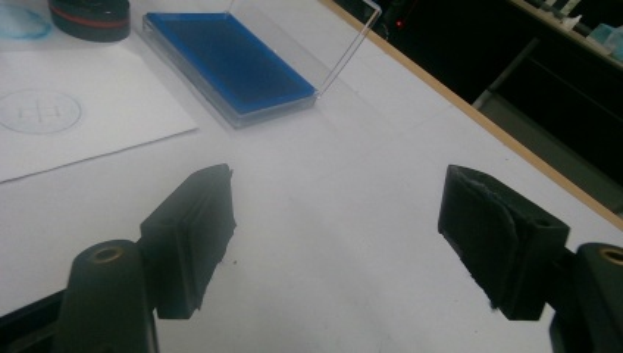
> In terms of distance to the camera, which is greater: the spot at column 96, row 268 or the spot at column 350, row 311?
The spot at column 350, row 311
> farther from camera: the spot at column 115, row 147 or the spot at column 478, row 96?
The spot at column 478, row 96
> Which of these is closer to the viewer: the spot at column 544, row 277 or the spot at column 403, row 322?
The spot at column 544, row 277
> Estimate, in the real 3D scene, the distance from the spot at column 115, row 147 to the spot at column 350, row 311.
Approx. 16.2 cm
